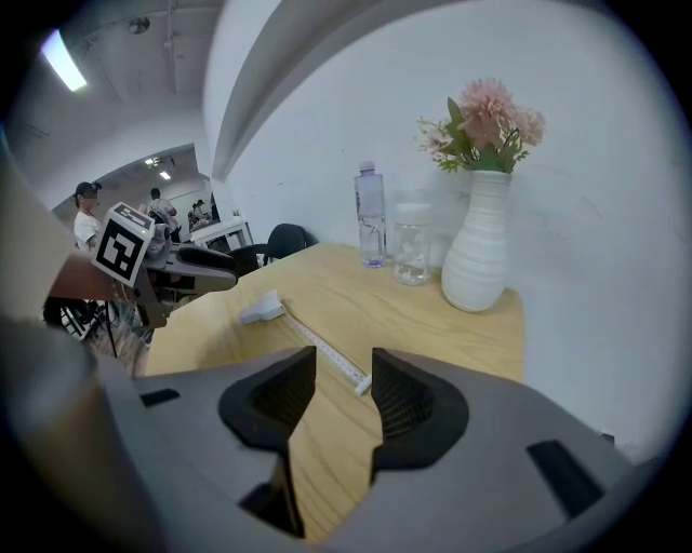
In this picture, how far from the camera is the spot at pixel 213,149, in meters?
1.112
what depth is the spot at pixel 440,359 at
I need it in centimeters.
17.0
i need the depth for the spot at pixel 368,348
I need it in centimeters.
20.2
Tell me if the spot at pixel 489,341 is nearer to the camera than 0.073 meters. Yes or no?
no
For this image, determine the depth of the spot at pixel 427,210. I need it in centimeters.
23.7
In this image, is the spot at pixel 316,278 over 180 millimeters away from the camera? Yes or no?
yes
